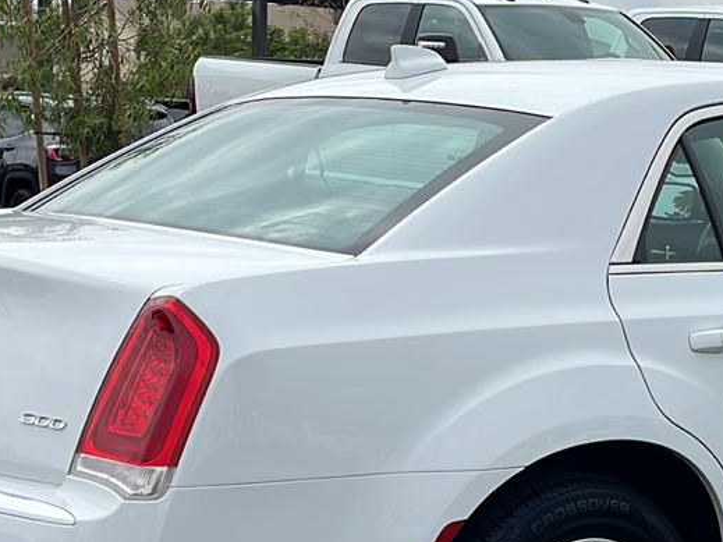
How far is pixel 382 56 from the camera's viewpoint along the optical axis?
614 inches

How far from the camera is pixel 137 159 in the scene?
197 inches

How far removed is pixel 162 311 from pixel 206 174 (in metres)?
1.17

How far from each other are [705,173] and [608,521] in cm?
91

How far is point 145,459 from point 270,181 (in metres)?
1.15

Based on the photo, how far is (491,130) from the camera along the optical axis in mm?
4182

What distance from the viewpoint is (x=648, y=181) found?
13.5 feet

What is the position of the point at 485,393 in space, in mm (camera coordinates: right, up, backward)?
(235, -232, -3621)

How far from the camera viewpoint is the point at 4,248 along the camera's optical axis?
3904 mm

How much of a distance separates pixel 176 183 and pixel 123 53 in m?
11.6

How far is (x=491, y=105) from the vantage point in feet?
14.2

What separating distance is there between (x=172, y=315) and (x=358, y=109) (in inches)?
52.1

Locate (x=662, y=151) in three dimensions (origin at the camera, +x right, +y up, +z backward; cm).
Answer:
(66, 26, -417)

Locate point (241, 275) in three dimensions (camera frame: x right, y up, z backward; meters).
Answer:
(-0.22, -0.01, -3.52)

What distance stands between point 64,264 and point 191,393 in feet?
1.58

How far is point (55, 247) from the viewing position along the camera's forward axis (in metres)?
3.92

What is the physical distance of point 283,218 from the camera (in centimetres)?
410

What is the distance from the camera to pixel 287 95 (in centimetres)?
498
